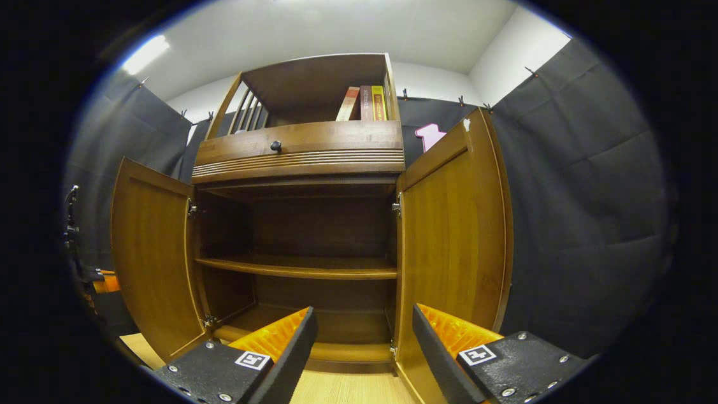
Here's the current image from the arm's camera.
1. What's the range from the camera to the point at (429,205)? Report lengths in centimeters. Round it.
30 cm
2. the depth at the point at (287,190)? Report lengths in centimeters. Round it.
58 cm
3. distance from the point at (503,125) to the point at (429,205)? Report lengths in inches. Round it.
46 in
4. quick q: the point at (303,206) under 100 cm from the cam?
Yep
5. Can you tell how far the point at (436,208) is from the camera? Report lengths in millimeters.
274 mm
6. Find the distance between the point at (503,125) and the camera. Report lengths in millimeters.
956 mm
